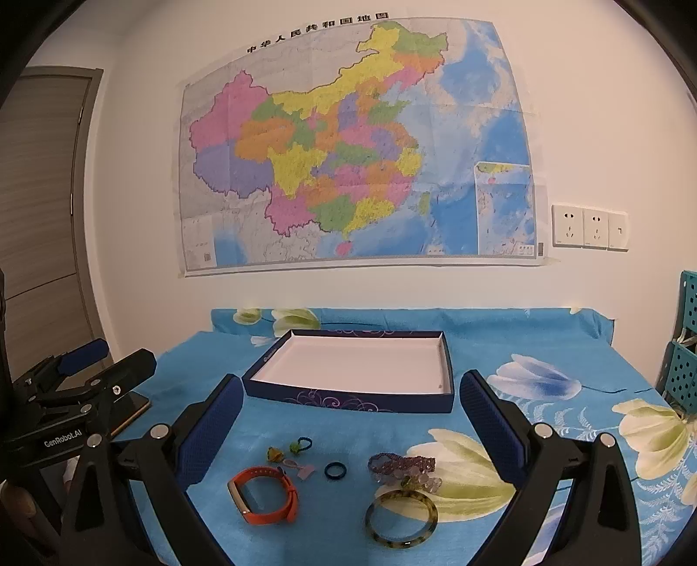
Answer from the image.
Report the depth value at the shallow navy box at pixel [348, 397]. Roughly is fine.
The shallow navy box at pixel [348, 397] appears at a camera distance of 32 cm.
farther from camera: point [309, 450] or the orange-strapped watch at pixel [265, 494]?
Comparing how far point [309, 450] and the orange-strapped watch at pixel [265, 494] are from the camera, the farther is point [309, 450].
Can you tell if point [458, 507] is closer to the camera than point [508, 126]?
yes
